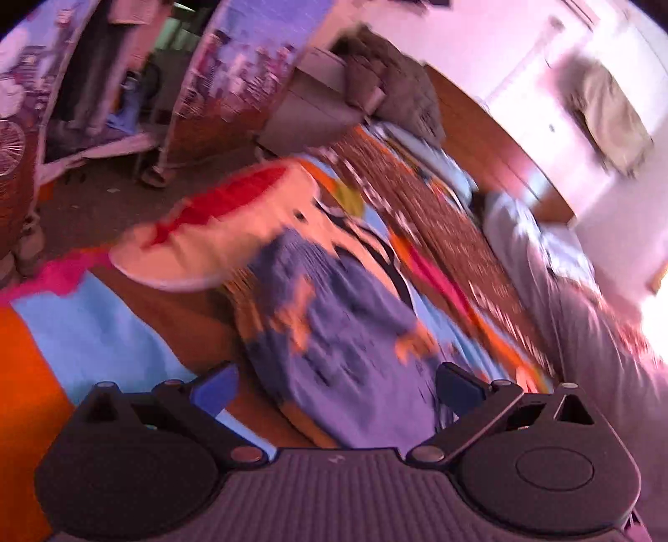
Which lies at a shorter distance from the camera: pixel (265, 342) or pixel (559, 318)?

Pixel (265, 342).

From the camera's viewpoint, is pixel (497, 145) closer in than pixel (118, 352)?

No.

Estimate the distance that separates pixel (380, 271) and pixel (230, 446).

Approx. 34.2 centimetres.

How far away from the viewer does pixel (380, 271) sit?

Approx. 38.9 centimetres.

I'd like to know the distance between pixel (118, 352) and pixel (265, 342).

Approx. 8.0 centimetres.

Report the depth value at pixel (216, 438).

Approx. 6.3 centimetres.

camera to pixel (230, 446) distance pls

Approx. 6.1 centimetres.

